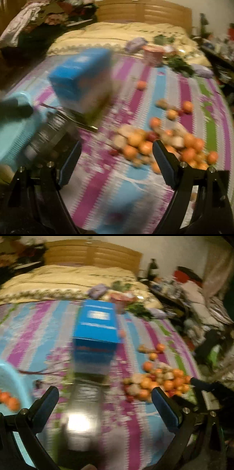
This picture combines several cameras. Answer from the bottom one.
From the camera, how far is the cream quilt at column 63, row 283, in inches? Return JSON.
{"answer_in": 25.6}
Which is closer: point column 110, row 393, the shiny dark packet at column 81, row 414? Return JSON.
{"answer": "shiny dark packet at column 81, row 414"}
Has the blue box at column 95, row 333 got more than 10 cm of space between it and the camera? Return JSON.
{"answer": true}
